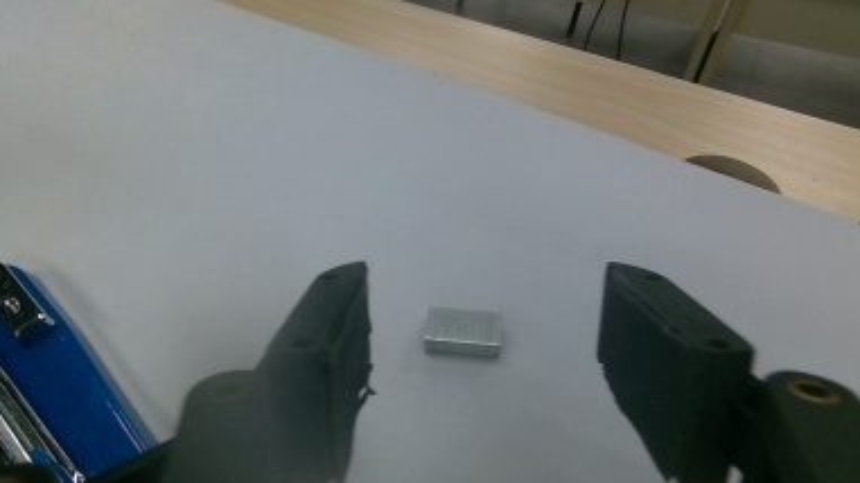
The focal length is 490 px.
Any idea how wide the small grey staple block is? Reply in plain English.
About 14 mm across.
What's your best estimate of how long the small grey staple block is? Reply in plain English.
I'd say 23 mm.
